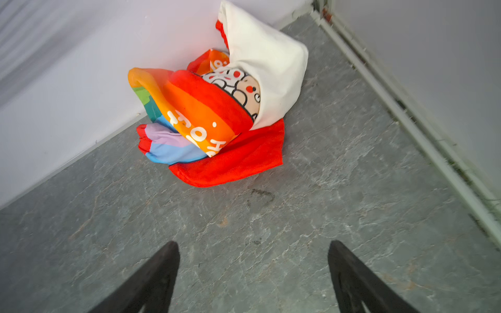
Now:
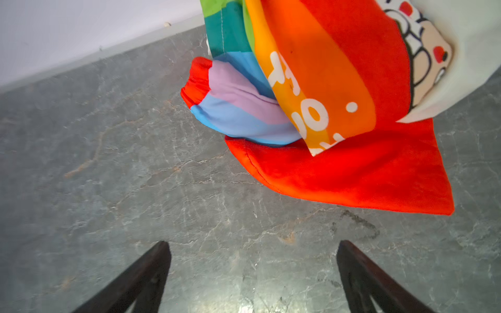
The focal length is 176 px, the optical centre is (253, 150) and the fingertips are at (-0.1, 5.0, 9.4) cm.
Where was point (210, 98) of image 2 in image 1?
[153, 145]
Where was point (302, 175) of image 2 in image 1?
[209, 171]
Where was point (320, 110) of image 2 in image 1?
[202, 131]
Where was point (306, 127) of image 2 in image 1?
[195, 141]
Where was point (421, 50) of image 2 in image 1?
[235, 90]
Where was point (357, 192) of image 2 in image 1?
[240, 168]
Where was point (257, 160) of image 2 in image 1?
[184, 171]
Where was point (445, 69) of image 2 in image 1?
[258, 94]
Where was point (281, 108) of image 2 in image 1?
[182, 136]
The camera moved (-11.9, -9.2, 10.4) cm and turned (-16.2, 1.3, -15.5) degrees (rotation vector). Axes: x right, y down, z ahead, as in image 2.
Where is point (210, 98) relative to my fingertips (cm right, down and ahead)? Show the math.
In image 1: (153, 145)
Lens distortion: small
Corrected for the turn = (153, 145) rotated by (16.2, -1.3, 15.5) degrees = (153, 63)
Parallax in x = 153 - 210 = -57 px
Pixels from centre = 153 - 253 = -100 px
Depth = (focal length × move right - pixels from centre × move ahead) / parallax = (176 × (-11.9) - (-100) × 10.4) / (-57) = (-2094.4 - (-1040)) / (-57) = -1054.4 / (-57) = 18.5 cm
Right of the camera ≈ -4.5 cm
Down from the camera ≈ -5.2 cm
From the fingertips = (right, down, depth) - fingertips = (-4.5, -5.2, 18.5) - (-0.1, 5.0, 9.4) = (-4.4, -10.2, 9.1) cm
Between the fingers? no
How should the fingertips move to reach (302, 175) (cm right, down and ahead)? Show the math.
In image 1: (209, 171)
Lens distortion: small
Corrected for the turn = (209, 171) rotated by (16.2, -1.3, 15.5) degrees = (207, 108)
Parallax in x = 207 - 302 = -95 px
Pixels from centre = 207 - 253 = -46 px
Depth = (focal length × move right - pixels from centre × move ahead) / parallax = (176 × (-11.9) - (-46) × 10.4) / (-95) = (-2094.4 - (-478.4)) / (-95) = -1616 / (-95) = 17.0 cm
Right of the camera = (x - centre x) × depth / focal length = (302 - 253) × 17.0 / 176 = 4.7 cm
Down from the camera = (y - centre y) × depth / focal length = (175 - 150) × 17.0 / 176 = 2.4 cm
From the fingertips = (right, down, depth) - fingertips = (4.7, 2.4, 17.0) - (-0.1, 5.0, 9.4) = (4.8, -2.6, 7.6) cm
Between the fingers? no
